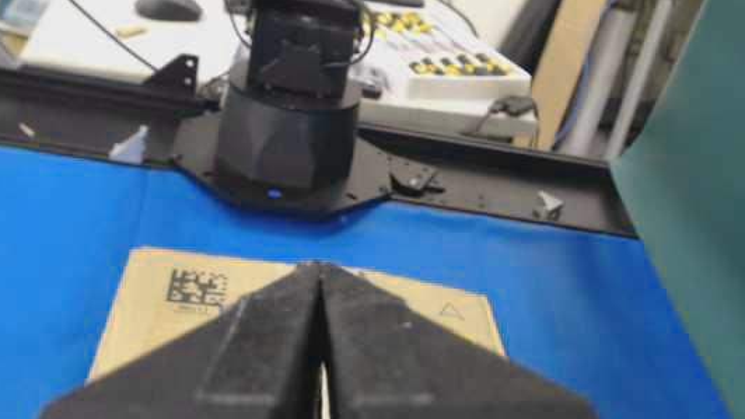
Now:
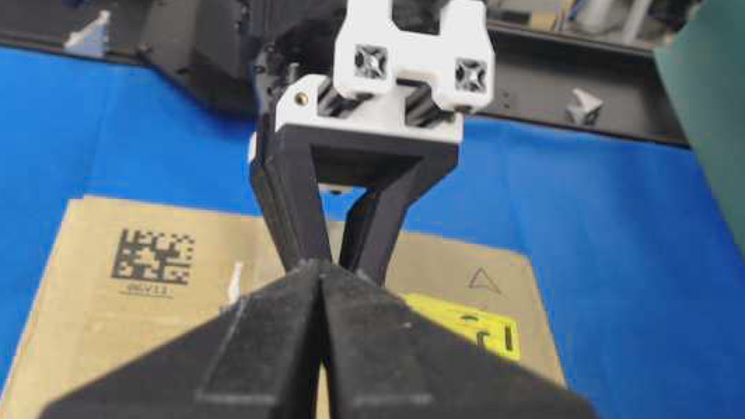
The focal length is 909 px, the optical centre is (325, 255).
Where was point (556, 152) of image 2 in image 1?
[524, 241]
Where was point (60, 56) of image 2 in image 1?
[106, 163]
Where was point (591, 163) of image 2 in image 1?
[554, 250]
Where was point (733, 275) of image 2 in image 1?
[674, 339]
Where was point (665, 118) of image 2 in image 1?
[620, 217]
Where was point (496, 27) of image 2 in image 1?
[471, 143]
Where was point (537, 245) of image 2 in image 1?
[506, 313]
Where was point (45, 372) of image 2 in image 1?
[120, 359]
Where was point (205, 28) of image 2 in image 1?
[226, 140]
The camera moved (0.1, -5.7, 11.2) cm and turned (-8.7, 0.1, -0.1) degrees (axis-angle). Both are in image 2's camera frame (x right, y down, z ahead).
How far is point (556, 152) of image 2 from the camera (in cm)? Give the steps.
In image 1: (524, 241)
Lens distortion: small
Without the rotation = (524, 241) rotated by (8.7, -0.1, 0.1) degrees = (525, 102)
Disparity in y = 102 - 152 = -50 px
Pixels from centre = 102 - 255 = -153 px
Depth = (focal length * move down - pixels from centre * move ahead) / disparity = (909 * (-5.7) - (-153) * 11.2) / (-50) = (-5181.3 - (-1713.6)) / (-50) = -3467.7 / (-50) = 69.4 cm
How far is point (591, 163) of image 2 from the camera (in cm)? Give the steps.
In image 1: (554, 250)
Lens distortion: small
Without the rotation = (554, 250) rotated by (8.7, -0.1, 0.1) degrees = (555, 111)
Disparity in y = 111 - 163 = -52 px
Pixels from centre = 111 - 255 = -144 px
Depth = (focal length * move down - pixels from centre * move ahead) / disparity = (909 * (-5.7) - (-144) * 11.2) / (-52) = (-5181.3 - (-1612.8)) / (-52) = -3568.5 / (-52) = 68.6 cm
